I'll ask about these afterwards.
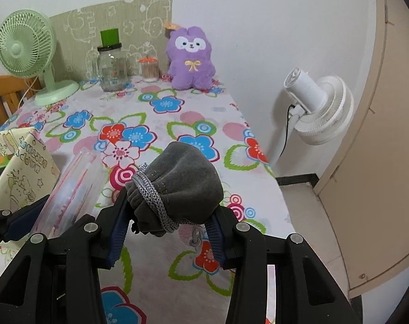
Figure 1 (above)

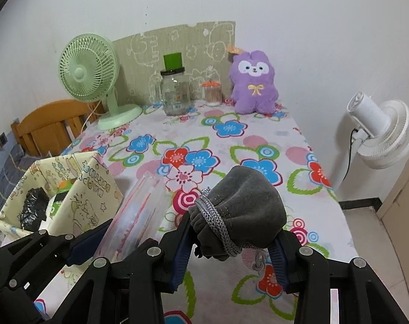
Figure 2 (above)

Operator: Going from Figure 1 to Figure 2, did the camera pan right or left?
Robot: left
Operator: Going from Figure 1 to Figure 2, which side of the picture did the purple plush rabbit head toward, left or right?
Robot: right
